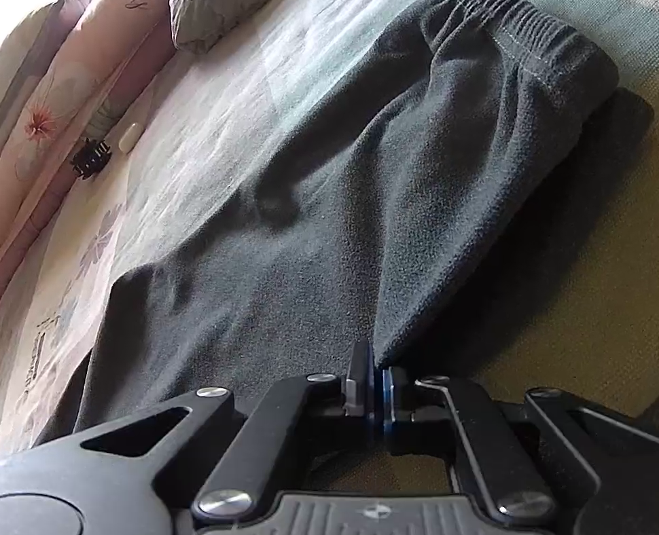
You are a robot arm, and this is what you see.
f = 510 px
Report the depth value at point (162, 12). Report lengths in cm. 81 centimeters.
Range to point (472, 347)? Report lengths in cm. 14 centimeters.
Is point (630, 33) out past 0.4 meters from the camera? Nope.
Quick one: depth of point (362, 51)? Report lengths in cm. 30 centimeters.
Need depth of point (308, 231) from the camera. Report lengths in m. 0.23 meters.
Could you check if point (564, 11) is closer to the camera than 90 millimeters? Nope.
